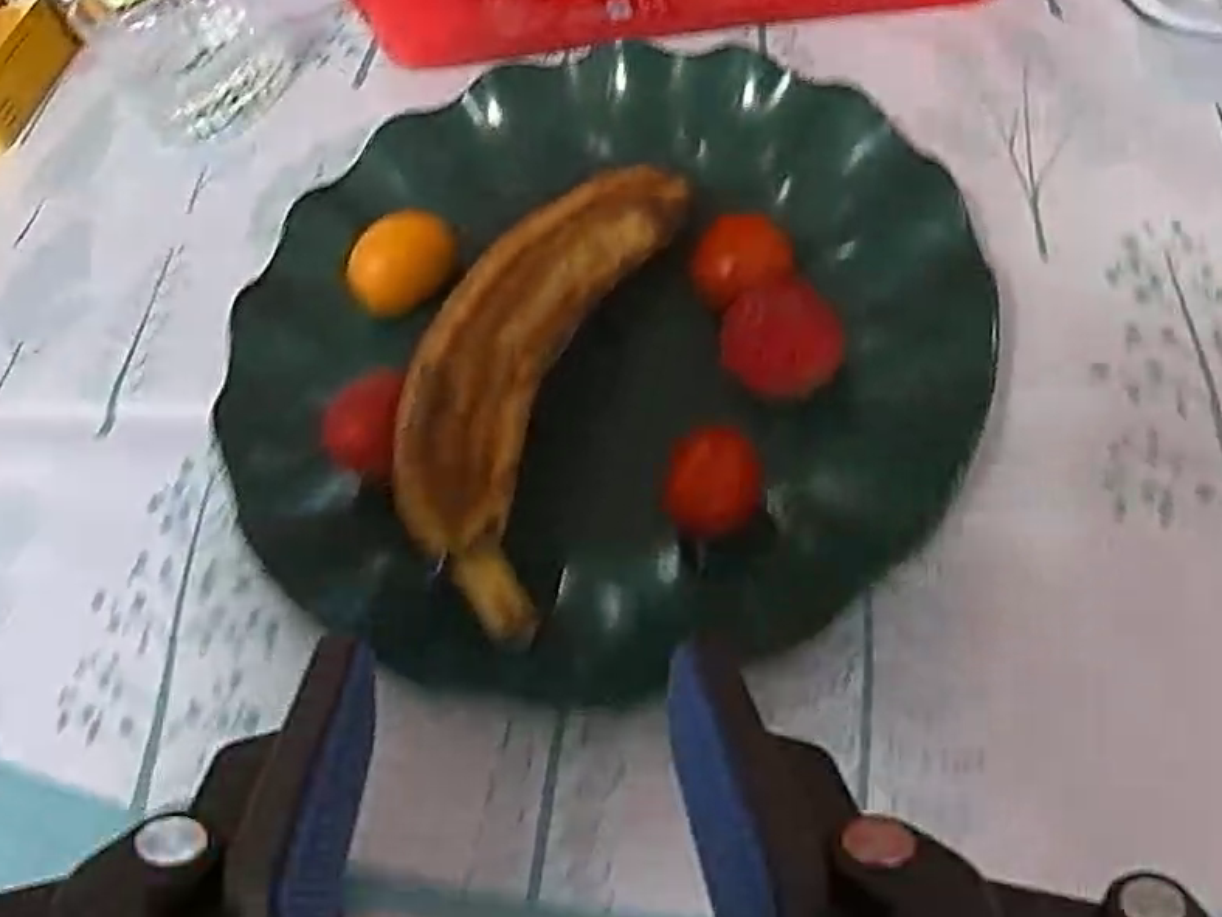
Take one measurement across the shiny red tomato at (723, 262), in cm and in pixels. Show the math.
True size ≈ 3.0 cm
Endpoints: (691, 278), (782, 234)
Size in the image = √((782 - 691)² + (278 - 234)²) = 101 px
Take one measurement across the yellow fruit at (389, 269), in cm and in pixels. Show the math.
True size ≈ 3.9 cm
Endpoints: (352, 294), (450, 228)
Size in the image = √((450 - 352)² + (294 - 228)²) = 118 px
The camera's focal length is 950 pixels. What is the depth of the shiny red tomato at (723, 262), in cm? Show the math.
Depth = focal length × true size / size in the image = 950 × 3.0 / 101 = 28.2 cm
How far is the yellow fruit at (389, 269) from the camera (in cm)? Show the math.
Depth = focal length × true size / size in the image = 950 × 3.9 / 118 = 31.4 cm
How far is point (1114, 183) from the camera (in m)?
0.277
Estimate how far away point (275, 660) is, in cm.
27.3
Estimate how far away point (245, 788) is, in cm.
8.7
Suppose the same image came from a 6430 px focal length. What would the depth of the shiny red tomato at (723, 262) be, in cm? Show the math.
Depth = focal length × true size / size in the image = 6430 × 3.0 / 101 = 191.0 cm
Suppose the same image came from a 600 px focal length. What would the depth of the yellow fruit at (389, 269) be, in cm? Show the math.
Depth = focal length × true size / size in the image = 600 × 3.9 / 118 = 19.8 cm
